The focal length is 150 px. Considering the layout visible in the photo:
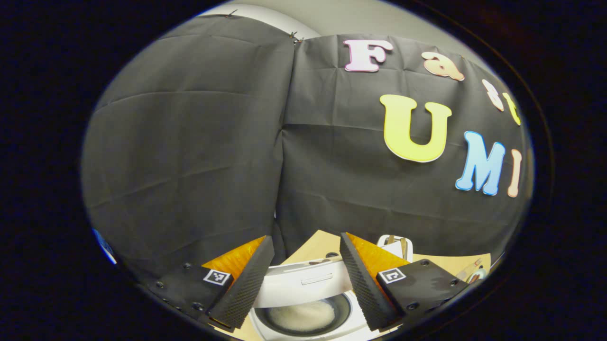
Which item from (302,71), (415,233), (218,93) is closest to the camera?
(218,93)

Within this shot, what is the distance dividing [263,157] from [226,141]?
0.220 metres

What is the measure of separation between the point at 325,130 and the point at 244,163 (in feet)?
1.420

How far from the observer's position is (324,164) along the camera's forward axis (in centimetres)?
75.1

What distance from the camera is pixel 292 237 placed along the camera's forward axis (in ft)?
3.149

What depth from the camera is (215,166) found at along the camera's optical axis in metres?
0.576

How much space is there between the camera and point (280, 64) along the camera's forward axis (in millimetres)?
639

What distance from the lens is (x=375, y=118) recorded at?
1.923 ft

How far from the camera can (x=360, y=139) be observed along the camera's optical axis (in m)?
0.641

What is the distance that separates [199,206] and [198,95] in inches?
21.37

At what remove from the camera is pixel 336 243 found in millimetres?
649

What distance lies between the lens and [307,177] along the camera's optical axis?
0.813m

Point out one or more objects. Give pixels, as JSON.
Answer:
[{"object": "cooker", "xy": [303, 303]}]

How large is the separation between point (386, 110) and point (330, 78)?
1.149 ft

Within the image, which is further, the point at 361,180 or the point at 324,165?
the point at 324,165

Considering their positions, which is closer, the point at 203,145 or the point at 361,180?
the point at 203,145

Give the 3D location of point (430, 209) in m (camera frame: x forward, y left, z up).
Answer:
(0.510, -0.602, -0.191)

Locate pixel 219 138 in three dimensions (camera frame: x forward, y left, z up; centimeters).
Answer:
(56.1, 36.1, 17.4)
